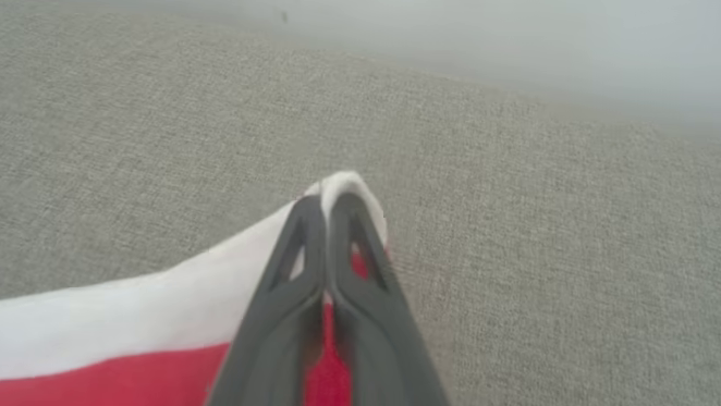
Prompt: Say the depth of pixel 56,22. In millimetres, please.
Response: about 303 millimetres

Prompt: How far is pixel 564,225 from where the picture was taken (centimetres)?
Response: about 24.0 centimetres

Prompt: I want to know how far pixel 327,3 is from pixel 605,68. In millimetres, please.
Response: about 232 millimetres

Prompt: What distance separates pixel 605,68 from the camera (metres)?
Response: about 0.423 metres

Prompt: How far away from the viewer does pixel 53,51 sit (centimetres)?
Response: about 28.6 centimetres

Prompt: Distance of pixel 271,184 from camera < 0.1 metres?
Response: no

